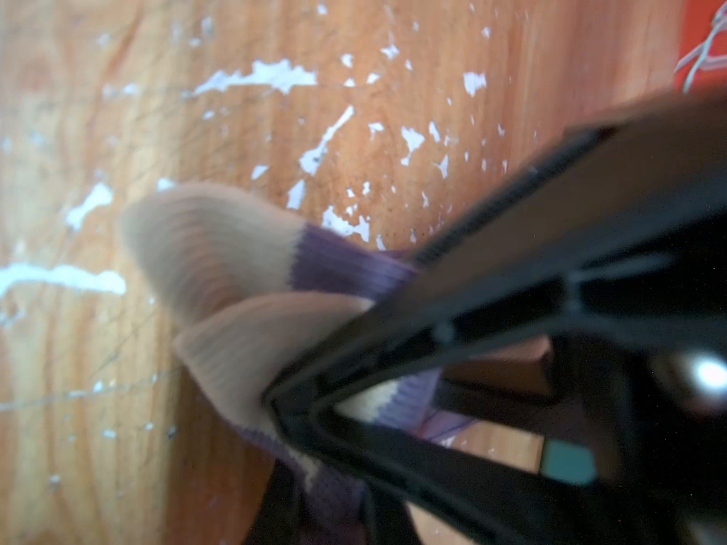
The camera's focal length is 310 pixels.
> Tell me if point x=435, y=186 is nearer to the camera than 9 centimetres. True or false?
false
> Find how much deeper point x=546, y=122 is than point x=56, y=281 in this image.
roughly 15.3 centimetres
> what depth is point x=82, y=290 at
roughly 6.1 centimetres
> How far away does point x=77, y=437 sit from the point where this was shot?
roughly 6.4 centimetres
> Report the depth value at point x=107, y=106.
roughly 6.0 centimetres
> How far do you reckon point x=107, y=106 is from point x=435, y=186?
roughly 11.8 centimetres
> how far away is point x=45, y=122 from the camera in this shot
roughly 5.4 centimetres
